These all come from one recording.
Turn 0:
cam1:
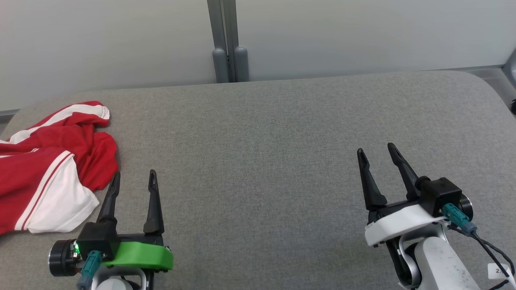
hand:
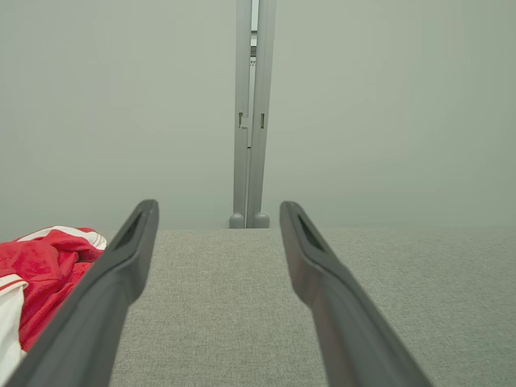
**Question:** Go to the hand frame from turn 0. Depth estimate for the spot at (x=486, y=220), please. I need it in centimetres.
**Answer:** 96.9 centimetres

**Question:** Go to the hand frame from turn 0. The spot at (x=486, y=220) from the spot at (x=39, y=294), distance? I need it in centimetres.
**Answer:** 111.7 centimetres

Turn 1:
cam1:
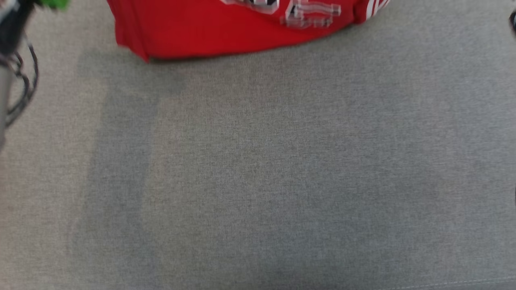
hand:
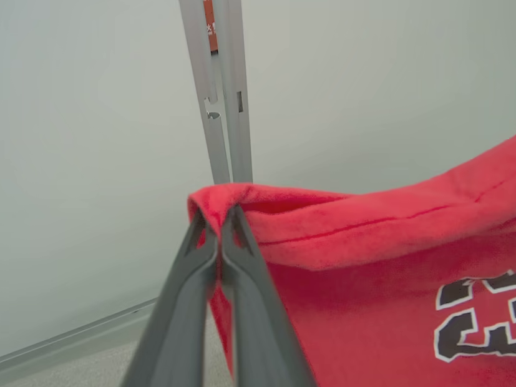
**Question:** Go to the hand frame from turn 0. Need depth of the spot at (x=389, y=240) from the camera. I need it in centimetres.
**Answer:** 48.0 centimetres

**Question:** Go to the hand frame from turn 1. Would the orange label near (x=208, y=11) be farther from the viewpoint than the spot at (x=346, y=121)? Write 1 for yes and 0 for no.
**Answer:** 0

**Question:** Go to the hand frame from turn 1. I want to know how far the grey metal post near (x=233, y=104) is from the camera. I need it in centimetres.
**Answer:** 48.3 centimetres

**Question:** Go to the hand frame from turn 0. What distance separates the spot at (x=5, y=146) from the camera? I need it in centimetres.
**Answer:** 63.8 centimetres

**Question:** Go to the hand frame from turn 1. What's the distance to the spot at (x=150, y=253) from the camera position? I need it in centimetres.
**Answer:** 59.5 centimetres

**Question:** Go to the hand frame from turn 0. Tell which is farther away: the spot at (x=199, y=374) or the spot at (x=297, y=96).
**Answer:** The spot at (x=297, y=96)

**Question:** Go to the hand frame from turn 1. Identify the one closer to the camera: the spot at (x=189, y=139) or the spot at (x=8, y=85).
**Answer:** The spot at (x=8, y=85)

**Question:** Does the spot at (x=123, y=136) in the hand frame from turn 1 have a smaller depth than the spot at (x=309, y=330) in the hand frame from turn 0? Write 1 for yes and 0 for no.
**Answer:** 0

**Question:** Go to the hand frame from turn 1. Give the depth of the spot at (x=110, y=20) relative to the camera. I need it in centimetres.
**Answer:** 35.1 centimetres

